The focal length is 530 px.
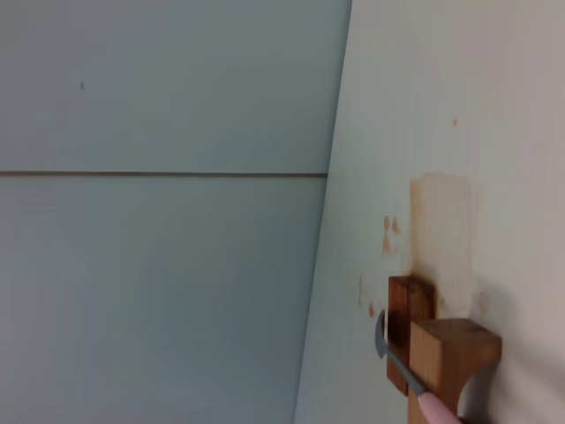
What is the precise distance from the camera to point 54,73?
0.441 metres

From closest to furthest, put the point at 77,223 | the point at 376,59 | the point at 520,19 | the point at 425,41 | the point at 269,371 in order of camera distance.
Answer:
the point at 520,19, the point at 425,41, the point at 376,59, the point at 77,223, the point at 269,371

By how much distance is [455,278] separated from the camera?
27.8cm

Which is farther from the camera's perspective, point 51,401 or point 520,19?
point 51,401

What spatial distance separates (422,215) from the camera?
0.316 meters

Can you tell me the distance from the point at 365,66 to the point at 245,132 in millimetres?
128

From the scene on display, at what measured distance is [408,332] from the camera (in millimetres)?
298

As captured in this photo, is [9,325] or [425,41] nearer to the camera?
[425,41]

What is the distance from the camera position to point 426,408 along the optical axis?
229 millimetres

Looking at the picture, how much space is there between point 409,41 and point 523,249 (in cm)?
16.9

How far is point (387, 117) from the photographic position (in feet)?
1.216

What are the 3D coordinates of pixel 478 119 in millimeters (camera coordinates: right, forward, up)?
(91, 258, 45)

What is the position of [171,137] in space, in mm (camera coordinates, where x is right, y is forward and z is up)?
(-104, 478, 68)

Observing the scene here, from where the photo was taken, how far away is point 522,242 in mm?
224

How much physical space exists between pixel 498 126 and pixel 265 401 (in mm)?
474

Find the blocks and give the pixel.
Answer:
(441, 349)

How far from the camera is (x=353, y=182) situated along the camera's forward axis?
445mm

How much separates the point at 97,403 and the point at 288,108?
0.370 m
